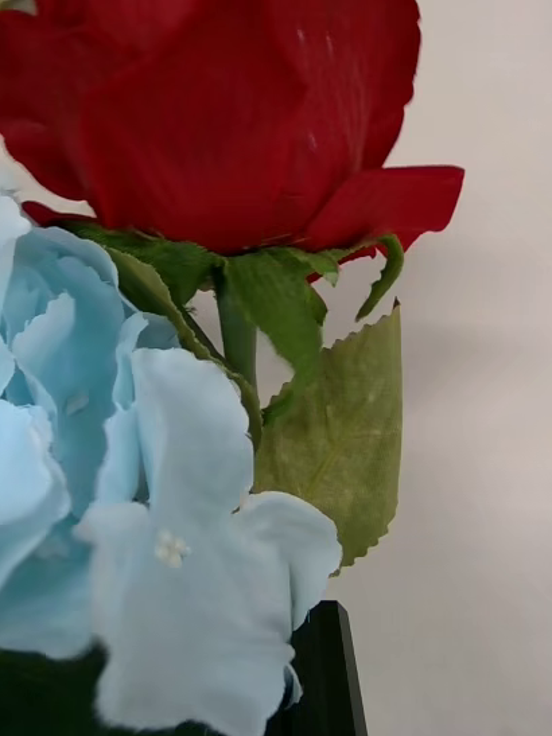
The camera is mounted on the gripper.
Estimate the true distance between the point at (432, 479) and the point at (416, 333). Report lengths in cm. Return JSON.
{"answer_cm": 4.9}
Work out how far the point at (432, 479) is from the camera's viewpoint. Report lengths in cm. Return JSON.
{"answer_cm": 17.5}
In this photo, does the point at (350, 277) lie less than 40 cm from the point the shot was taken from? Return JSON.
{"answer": true}
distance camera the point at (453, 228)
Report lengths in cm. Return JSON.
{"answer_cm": 17.6}
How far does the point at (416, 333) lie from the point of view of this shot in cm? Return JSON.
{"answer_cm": 17.5}
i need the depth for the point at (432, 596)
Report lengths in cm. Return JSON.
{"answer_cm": 17.5}
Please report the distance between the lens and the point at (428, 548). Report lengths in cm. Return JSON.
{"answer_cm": 17.5}
